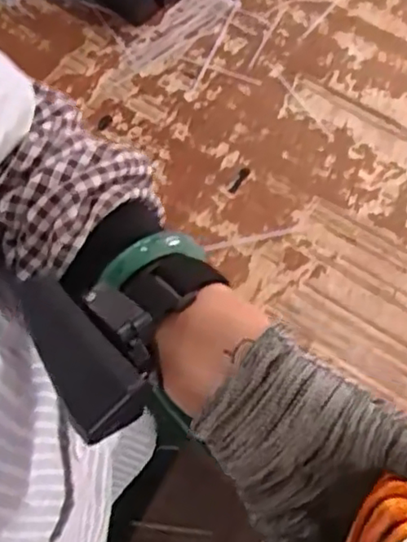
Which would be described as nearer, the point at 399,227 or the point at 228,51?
the point at 399,227

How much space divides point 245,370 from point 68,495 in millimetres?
195

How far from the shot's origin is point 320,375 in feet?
0.89

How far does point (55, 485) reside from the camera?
0.40 m

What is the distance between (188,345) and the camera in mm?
295

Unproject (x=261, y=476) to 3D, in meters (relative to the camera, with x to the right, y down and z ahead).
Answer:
(0.025, 0.086, 0.283)

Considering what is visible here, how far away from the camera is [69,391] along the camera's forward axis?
10.86 inches

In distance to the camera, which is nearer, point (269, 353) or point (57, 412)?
point (269, 353)

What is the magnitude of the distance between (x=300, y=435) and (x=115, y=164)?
156 mm

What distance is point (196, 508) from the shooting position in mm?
1074

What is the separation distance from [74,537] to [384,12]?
2.164 ft

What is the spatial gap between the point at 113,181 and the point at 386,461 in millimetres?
180

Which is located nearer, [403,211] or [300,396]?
[300,396]

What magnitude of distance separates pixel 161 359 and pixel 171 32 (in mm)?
543

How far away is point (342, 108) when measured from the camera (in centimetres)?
70.2

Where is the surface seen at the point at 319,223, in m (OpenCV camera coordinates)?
(0.114, -0.047, 0.636)

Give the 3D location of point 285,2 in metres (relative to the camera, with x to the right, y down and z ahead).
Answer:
(0.100, -0.325, 0.763)

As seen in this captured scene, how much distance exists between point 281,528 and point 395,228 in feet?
1.33

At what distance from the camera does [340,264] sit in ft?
2.04

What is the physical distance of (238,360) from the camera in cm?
27.7

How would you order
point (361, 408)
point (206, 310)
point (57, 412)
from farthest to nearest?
1. point (57, 412)
2. point (206, 310)
3. point (361, 408)

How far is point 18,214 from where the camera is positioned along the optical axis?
0.32 meters

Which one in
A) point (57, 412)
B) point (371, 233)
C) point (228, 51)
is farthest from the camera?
point (228, 51)
